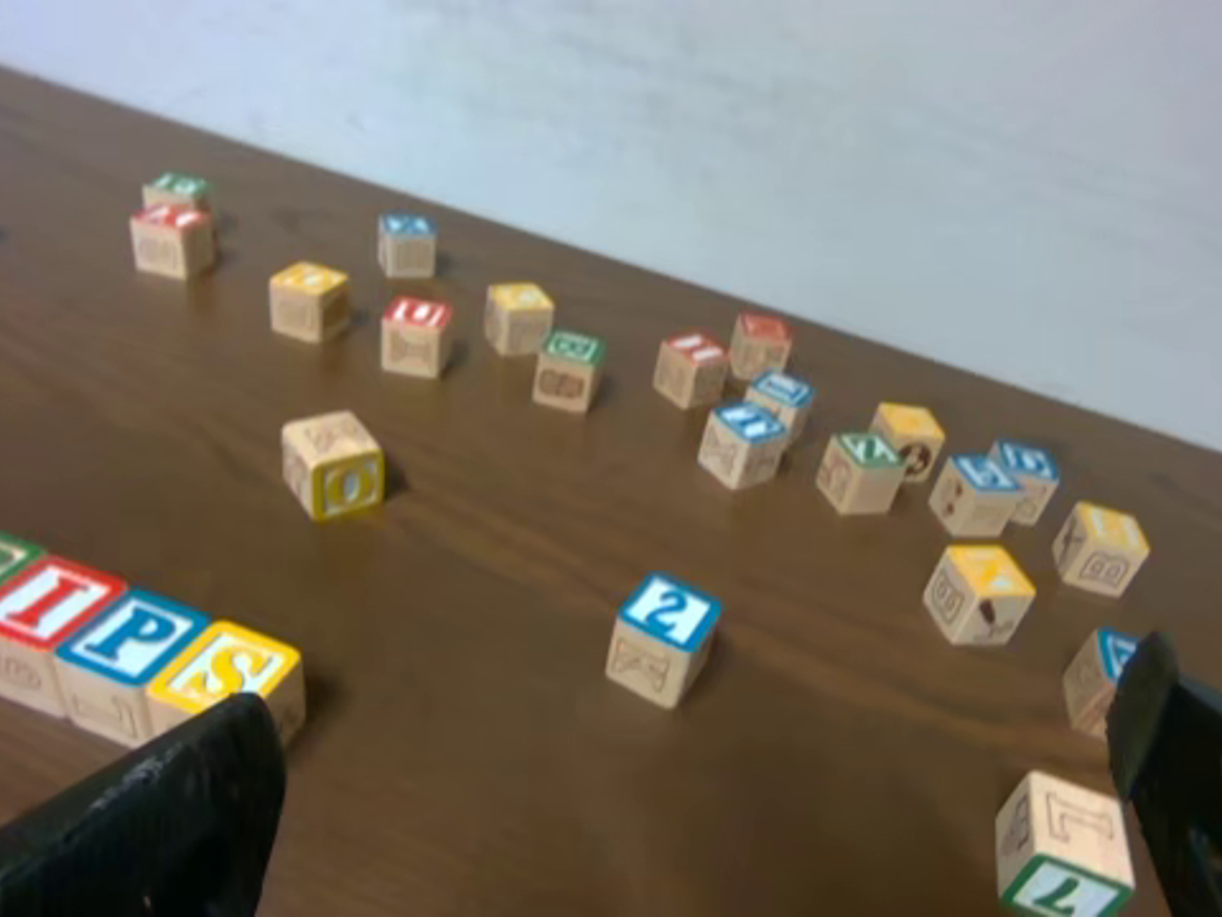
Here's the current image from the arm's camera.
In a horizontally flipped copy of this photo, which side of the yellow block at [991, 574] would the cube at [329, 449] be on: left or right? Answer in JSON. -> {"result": "right"}
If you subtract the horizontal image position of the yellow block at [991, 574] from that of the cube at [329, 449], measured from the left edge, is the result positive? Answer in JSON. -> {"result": "no"}
